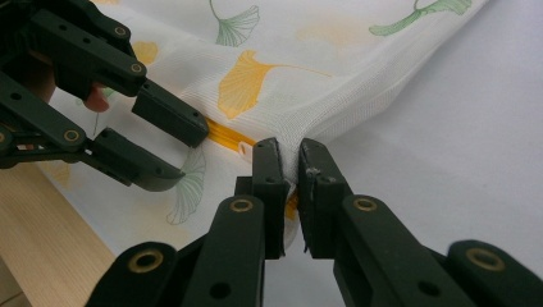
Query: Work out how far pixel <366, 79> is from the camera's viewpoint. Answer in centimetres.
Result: 13.4 cm.
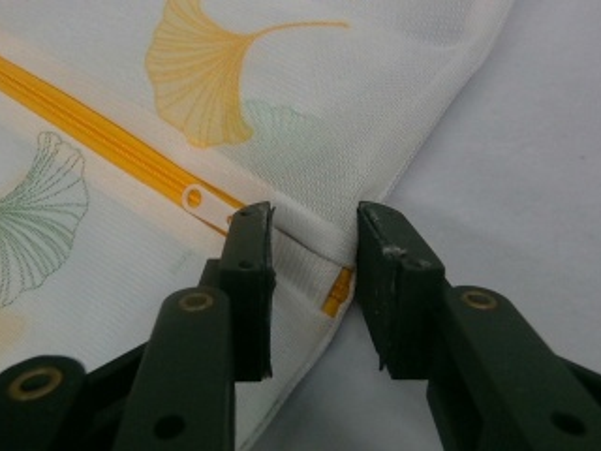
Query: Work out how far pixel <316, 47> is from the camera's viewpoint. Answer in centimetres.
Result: 12.5 cm.
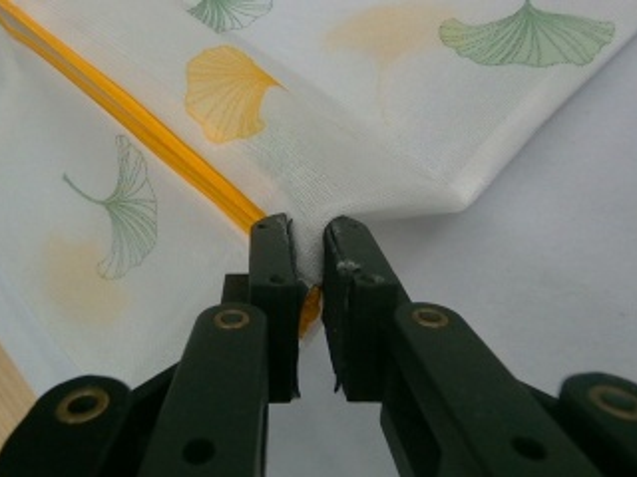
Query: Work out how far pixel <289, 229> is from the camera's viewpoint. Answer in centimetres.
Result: 11.2 cm.
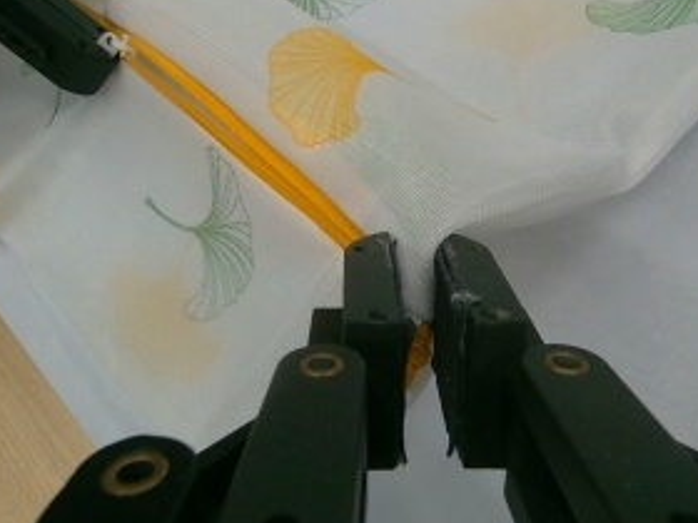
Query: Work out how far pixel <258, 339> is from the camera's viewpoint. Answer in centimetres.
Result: 17.2 cm.
